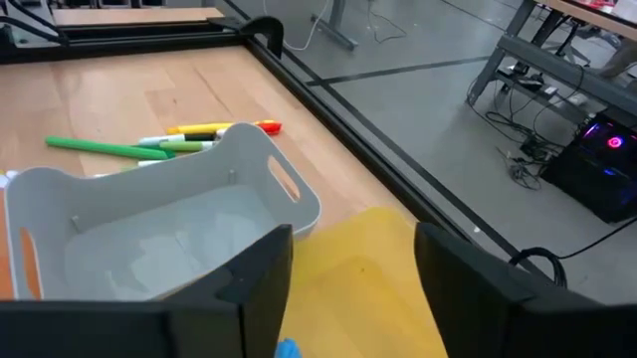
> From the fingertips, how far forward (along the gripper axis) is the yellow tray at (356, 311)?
Approximately 130 millimeters.
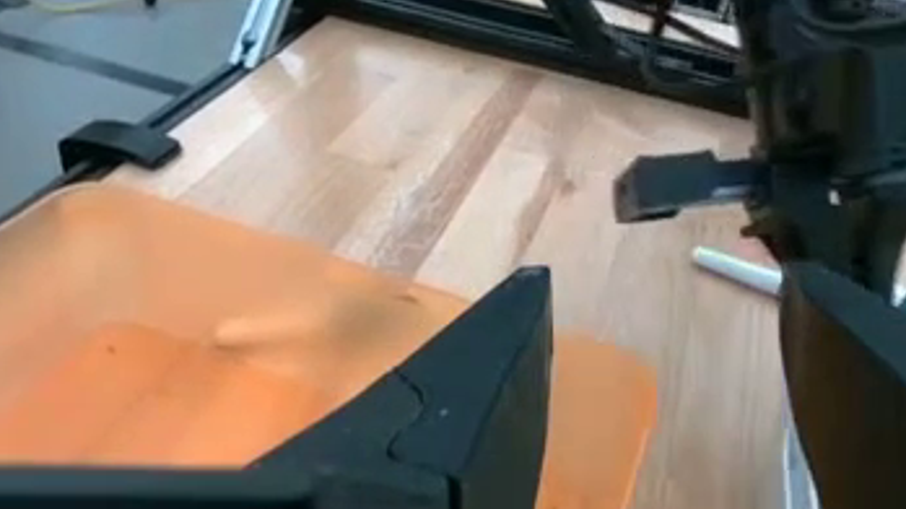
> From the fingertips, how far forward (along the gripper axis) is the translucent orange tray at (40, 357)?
Approximately 197 millimeters.
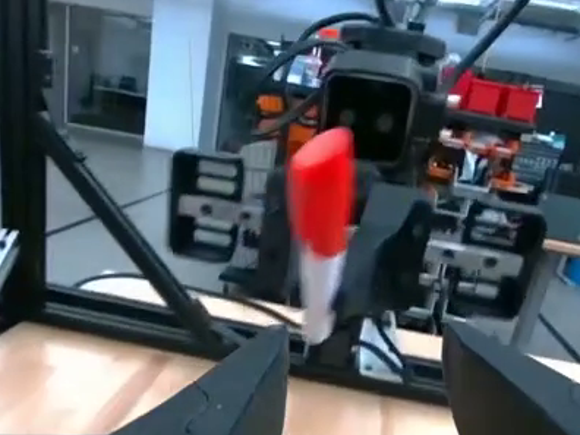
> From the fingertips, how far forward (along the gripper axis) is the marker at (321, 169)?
Approximately 21 millimeters.
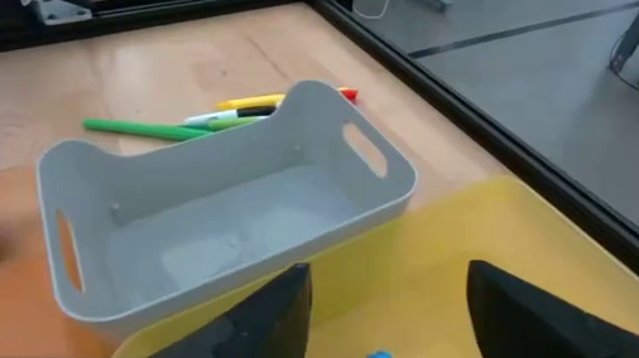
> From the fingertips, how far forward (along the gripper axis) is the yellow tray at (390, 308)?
Approximately 134 millimeters.
